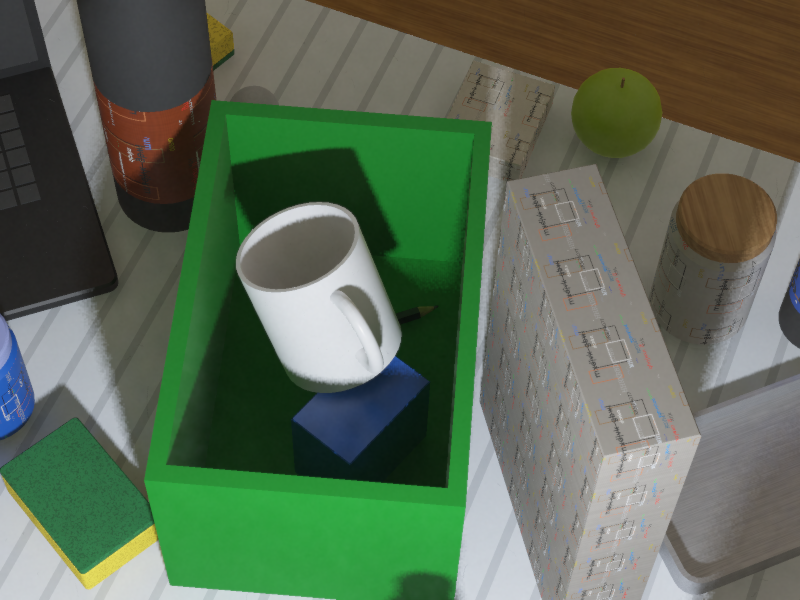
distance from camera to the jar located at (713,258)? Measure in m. 1.22
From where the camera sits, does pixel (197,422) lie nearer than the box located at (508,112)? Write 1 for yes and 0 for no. 1
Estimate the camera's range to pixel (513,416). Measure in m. 1.18
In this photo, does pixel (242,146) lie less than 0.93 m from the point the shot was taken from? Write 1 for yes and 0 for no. 0
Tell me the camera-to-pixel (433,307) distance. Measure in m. 1.32
